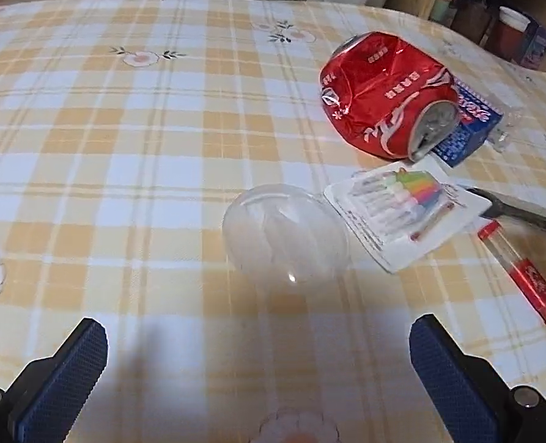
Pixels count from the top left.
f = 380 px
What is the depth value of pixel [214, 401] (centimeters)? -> 14.1 centimeters.
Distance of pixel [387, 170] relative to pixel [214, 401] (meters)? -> 0.187 meters.
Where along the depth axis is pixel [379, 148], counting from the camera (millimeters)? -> 249 millimeters.
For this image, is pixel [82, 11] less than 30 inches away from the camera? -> Yes.
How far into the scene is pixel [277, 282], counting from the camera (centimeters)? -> 18.2 centimeters.
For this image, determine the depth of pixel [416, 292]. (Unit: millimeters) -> 195 millimeters.
